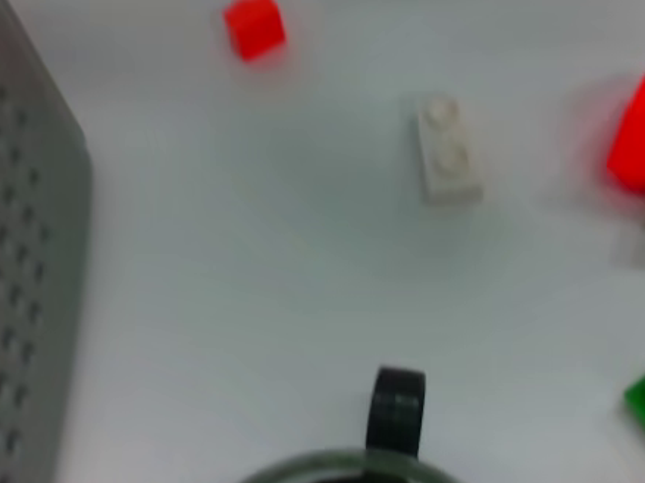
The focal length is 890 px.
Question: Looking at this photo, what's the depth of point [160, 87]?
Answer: Roughly 27.9 centimeters.

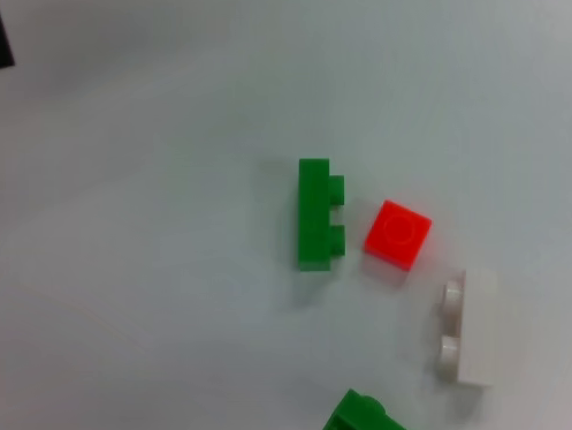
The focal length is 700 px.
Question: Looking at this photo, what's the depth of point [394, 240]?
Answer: Roughly 20.7 centimeters.

